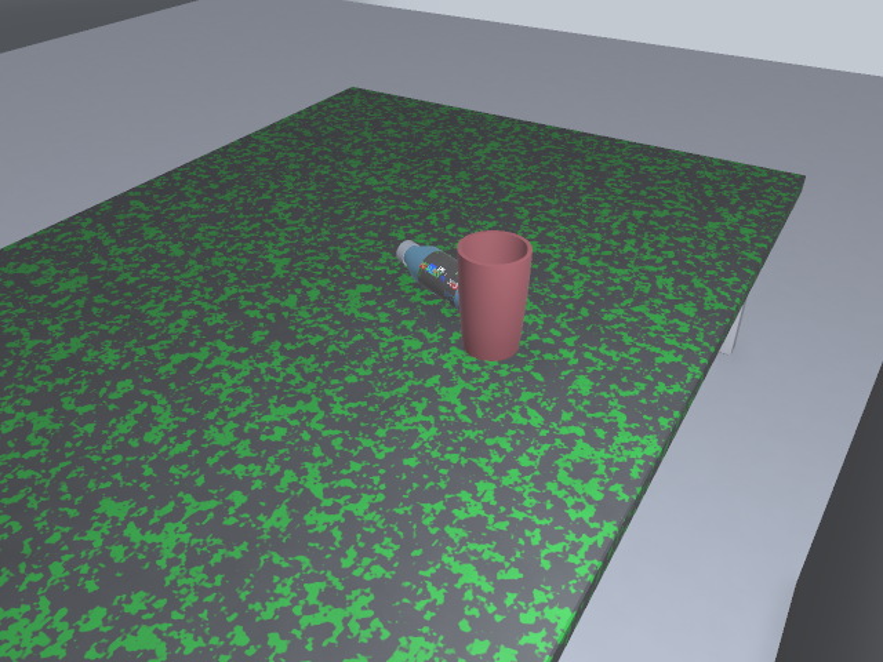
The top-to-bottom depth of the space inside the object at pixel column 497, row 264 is 112 mm.
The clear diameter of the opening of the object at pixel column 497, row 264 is 67 mm.
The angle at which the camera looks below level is 35 deg.
